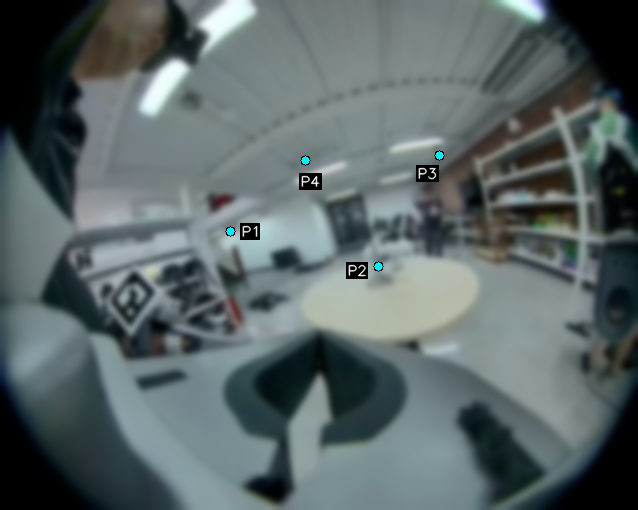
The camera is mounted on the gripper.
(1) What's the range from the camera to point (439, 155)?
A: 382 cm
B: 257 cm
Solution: A: 382 cm
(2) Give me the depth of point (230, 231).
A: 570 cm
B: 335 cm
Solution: A: 570 cm
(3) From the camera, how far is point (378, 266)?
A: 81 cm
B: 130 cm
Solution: A: 81 cm
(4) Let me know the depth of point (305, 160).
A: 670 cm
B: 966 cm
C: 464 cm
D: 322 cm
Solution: D: 322 cm
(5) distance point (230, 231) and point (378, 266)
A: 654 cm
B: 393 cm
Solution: A: 654 cm
